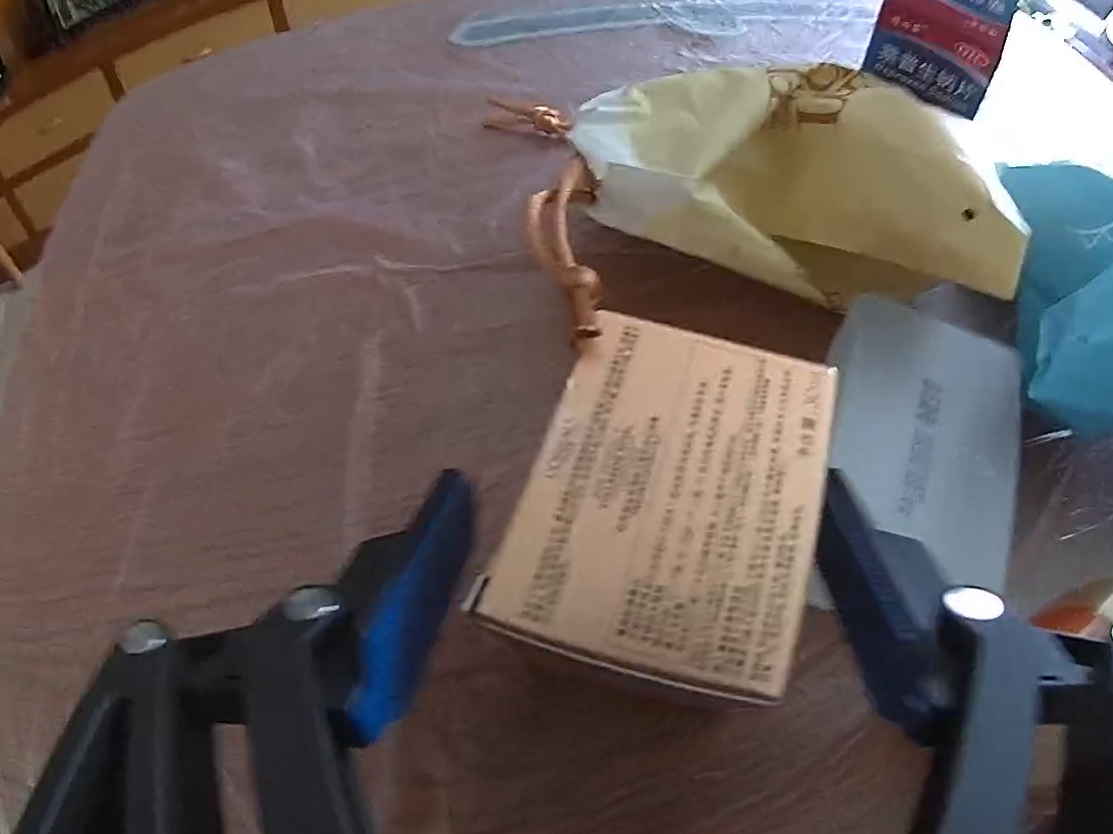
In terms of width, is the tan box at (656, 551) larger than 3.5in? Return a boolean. false
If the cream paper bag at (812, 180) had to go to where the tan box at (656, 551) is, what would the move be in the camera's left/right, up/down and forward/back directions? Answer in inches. 1.6in left, then 2.8in down, then 2.2in back
